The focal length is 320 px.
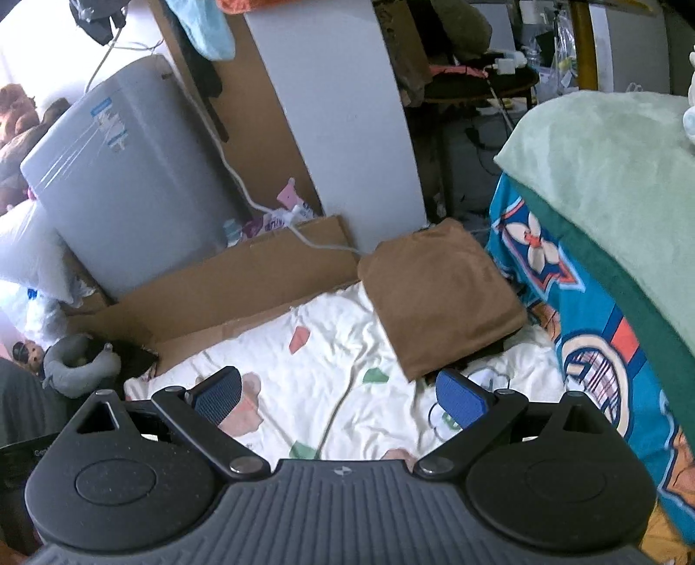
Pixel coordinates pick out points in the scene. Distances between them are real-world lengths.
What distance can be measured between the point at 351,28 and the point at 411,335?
0.623 metres

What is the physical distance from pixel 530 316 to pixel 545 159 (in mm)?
390

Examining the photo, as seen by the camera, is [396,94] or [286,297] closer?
[396,94]

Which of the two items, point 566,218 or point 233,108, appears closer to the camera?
point 566,218

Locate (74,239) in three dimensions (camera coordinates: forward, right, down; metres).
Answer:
(0.719, -0.832, -0.170)

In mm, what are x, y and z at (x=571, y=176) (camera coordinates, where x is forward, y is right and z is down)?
(300, 276, -143)

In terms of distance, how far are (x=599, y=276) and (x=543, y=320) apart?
1.150ft

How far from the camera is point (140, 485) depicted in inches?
1.72

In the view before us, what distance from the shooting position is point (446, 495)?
4.8 cm

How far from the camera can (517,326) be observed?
55.6 cm

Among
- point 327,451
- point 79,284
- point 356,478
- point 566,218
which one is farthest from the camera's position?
point 79,284

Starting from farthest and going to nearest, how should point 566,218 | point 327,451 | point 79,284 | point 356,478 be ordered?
1. point 79,284
2. point 327,451
3. point 566,218
4. point 356,478

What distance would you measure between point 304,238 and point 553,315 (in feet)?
1.958

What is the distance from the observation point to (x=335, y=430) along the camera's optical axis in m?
0.604

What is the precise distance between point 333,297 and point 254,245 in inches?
9.50

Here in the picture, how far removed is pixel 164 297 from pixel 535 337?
3.292 feet

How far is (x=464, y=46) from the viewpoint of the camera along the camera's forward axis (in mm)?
870

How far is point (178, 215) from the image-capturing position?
76.9 centimetres

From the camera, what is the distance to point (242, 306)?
91.8 centimetres

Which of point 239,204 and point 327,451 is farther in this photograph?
point 239,204

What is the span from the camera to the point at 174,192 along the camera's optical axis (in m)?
0.733

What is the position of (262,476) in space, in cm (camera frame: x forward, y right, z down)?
(5.5, -1.6, 3.6)

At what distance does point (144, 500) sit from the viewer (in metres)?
0.040
